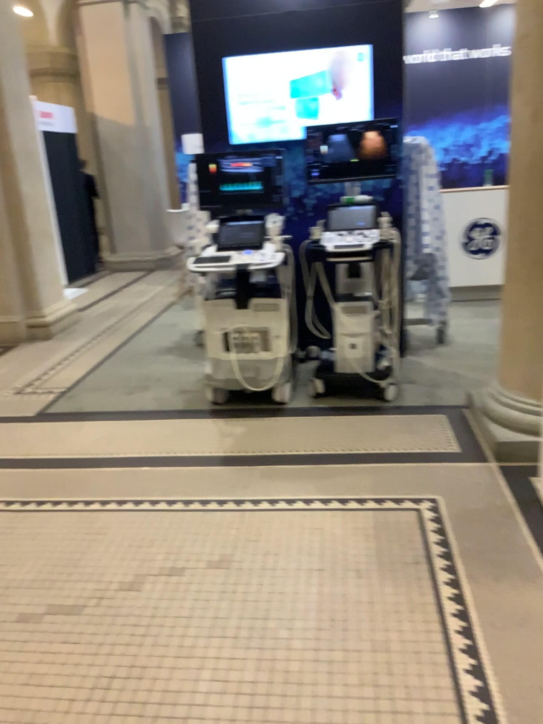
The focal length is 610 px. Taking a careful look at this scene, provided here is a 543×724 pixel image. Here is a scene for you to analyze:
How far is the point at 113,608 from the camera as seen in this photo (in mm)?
2146

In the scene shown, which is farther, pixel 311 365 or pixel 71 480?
pixel 311 365

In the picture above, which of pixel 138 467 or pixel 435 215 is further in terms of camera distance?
pixel 435 215

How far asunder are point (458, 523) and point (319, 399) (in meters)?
1.47

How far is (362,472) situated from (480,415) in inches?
34.0

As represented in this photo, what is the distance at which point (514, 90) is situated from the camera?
266 centimetres

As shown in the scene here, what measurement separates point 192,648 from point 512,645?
996 mm

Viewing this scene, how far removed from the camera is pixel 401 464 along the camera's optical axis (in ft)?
9.86

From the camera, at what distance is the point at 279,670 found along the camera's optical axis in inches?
71.7

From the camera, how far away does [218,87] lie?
13.5 ft

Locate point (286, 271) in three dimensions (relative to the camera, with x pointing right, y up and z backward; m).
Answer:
(0.10, 0.55, -4.07)

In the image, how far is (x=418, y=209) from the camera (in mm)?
4219

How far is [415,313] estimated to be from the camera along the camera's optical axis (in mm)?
4715

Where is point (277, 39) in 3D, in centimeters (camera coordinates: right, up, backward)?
(5, 210, -405)

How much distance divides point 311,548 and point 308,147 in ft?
8.80

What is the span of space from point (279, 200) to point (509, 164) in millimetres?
1454

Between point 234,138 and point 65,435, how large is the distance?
2267 mm

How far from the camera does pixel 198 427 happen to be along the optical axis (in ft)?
11.9

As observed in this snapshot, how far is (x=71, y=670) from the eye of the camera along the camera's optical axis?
1.88 meters

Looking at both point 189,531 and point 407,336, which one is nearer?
point 189,531

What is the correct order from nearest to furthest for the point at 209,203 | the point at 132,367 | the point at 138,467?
the point at 138,467, the point at 209,203, the point at 132,367

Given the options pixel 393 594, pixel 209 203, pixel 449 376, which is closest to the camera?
pixel 393 594

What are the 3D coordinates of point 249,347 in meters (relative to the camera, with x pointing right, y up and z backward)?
(-0.14, 0.04, -3.94)
